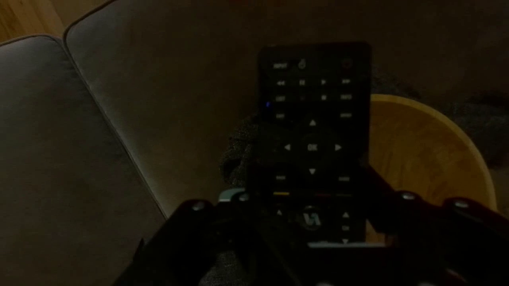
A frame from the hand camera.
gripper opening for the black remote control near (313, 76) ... 2.2 inches.
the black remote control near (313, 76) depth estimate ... 5.9 inches.
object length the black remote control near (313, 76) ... 3.9 inches.
